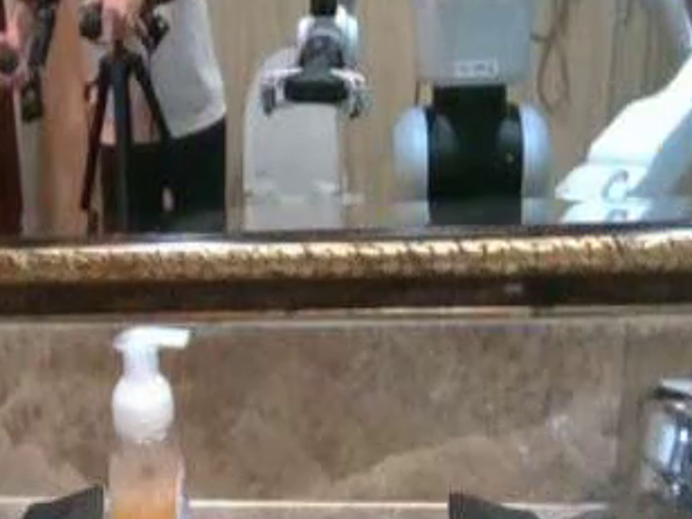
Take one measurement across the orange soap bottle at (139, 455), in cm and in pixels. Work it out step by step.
Real size ≈ 4.8 cm
Edges: (110, 456), (180, 455)
Apparent size = √((180 - 110)² + (456 - 455)²) = 70 px
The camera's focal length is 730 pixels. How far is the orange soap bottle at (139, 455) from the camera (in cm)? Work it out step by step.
Distance = focal length × real size / apparent size = 730 × 4.8 / 70 = 50.1 cm
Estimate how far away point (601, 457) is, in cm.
58.9
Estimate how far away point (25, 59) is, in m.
1.182
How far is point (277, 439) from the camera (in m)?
0.609
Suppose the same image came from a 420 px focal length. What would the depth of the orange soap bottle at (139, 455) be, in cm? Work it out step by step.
Distance = focal length × real size / apparent size = 420 × 4.8 / 70 = 28.8 cm
